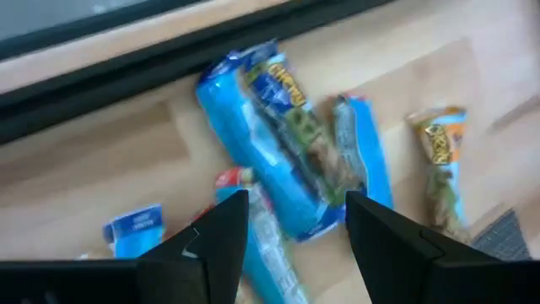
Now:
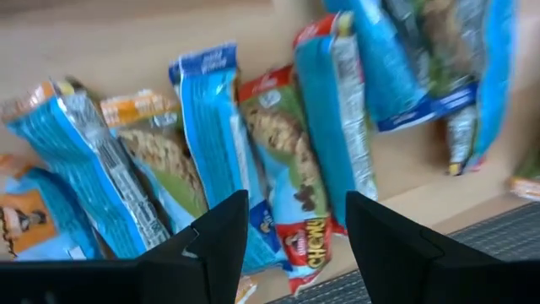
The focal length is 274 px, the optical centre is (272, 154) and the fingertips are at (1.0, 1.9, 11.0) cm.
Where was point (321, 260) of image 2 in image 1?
out of view
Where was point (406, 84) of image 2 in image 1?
[308, 205]
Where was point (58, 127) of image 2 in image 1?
out of view
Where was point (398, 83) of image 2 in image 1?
[302, 206]
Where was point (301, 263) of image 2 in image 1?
out of view
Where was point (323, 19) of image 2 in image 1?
[231, 172]
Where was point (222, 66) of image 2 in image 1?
[150, 224]
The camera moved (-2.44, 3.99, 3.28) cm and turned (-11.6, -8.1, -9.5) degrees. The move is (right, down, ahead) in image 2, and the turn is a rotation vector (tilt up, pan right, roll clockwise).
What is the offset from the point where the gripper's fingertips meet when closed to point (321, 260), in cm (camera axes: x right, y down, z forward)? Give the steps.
Match in image 1: out of view, so can't triangulate
Estimated depth: about 16.0 cm
Right of the camera = (x - centre x) * depth / focal length = (321 - 272) * 16.0 / 274 = 2.9 cm
Down from the camera = (y - centre y) * depth / focal length = (260 - 154) * 16.0 / 274 = 6.2 cm
Offset = (right, down, depth) - fingertips = (2.9, 6.2, 16.0) - (1.0, 1.9, 11.0) = (1.9, 4.3, 5.0) cm
Between the fingers? no
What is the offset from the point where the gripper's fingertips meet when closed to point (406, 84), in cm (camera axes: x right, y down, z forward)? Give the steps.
Match in image 1: (308, 205)
Lens distortion: small
Without the rotation = (308, 205) rotated by (11.6, 8.1, 9.5) degrees = (343, 158)
Disparity in y = 158 - 84 = 74 px
Pixels from centre = 158 - 154 = 4 px
Depth = (focal length * move down - pixels from centre * move ahead) / disparity = (274 * 3.99 - 4 * 3.28) / 74 = (1093.26 - 13.12) / 74 = 1080.14 / 74 = 14.6 cm
Right of the camera = (x - centre x) * depth / focal length = (406 - 272) * 14.6 / 274 = 7.1 cm
Down from the camera = (y - centre y) * depth / focal length = (84 - 154) * 14.6 / 274 = -3.7 cm
Offset = (right, down, depth) - fingertips = (7.1, -3.7, 14.6) - (1.0, 1.9, 11.0) = (6.1, -5.6, 3.6) cm
Between the fingers? no
